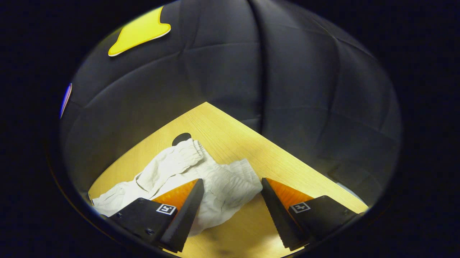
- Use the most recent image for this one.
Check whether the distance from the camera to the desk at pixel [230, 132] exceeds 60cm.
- nope
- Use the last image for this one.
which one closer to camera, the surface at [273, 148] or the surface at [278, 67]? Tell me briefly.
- The surface at [273, 148], I think.
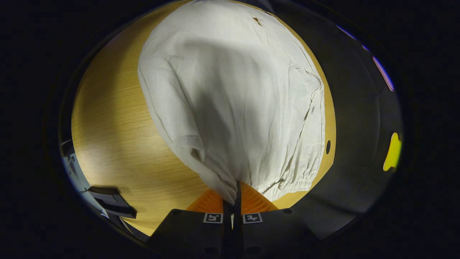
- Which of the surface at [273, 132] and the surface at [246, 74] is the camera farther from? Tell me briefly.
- The surface at [273, 132] is deeper.
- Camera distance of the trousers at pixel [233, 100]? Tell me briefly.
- It's roughly 13cm from the lens.
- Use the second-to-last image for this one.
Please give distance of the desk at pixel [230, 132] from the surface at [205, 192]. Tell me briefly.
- Looks like 15cm.
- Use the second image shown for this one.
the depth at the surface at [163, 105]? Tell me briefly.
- Looks like 9cm.
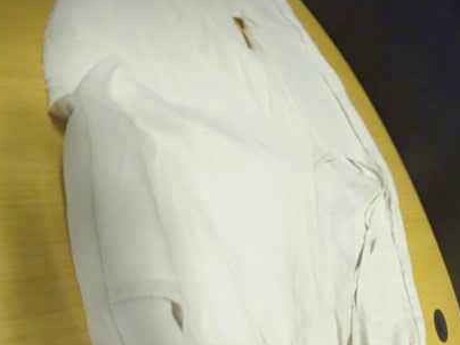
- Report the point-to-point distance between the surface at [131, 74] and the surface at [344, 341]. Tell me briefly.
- I get 29cm.
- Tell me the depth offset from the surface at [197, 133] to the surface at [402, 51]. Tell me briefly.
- The gap is 33cm.
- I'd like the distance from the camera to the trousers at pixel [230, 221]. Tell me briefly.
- That's 25cm.
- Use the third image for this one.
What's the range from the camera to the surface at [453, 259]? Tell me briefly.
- 53cm or so.
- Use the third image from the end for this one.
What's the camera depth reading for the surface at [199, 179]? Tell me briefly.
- I'd estimate 14cm.
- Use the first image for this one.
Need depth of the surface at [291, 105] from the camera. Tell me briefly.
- The depth is 38cm.
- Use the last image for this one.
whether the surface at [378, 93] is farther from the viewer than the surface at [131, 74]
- yep
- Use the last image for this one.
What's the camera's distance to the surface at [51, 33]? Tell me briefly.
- It's 25cm away.
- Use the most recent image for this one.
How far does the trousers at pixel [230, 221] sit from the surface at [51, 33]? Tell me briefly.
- About 22cm.
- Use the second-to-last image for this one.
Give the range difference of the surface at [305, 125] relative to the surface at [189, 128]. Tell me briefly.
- About 9cm.
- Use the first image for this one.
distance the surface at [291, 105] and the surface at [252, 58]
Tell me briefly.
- 24cm or so.
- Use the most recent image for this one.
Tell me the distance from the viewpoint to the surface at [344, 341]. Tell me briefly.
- It's roughly 24cm from the lens.
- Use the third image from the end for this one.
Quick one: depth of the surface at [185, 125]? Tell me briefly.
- 31cm.
